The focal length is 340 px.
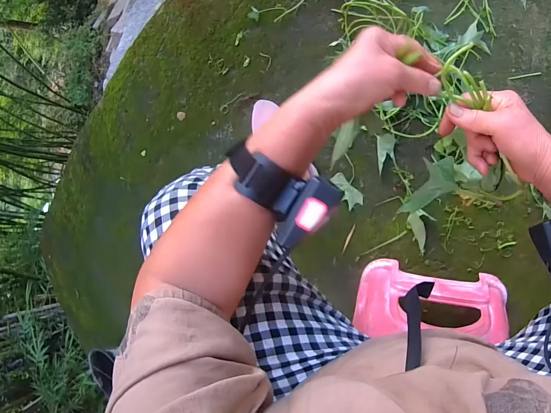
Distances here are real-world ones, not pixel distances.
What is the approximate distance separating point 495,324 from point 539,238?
320 millimetres

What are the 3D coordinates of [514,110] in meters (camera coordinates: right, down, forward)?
(0.218, -0.092, 0.255)

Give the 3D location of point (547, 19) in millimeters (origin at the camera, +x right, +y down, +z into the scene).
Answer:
(602, -454, 523)

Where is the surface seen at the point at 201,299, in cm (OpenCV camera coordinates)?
(-6.8, 8.1, 29.2)

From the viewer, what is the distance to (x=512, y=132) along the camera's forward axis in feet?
0.833

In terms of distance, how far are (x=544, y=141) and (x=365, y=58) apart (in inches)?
7.24

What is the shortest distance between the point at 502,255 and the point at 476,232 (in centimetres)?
8.8

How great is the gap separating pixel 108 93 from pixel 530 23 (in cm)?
132.3

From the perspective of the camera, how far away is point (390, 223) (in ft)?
2.510

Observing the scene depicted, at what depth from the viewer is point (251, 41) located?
83.0 centimetres

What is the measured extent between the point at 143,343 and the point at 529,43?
0.875 m

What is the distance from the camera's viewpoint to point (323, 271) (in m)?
0.849

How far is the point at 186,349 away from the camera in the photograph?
0.237 metres

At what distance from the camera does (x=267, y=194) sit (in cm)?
29.3

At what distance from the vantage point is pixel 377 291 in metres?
0.645

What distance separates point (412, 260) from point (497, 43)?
554mm

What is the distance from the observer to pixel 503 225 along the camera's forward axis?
64.2 centimetres

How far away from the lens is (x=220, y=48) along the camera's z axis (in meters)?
0.873
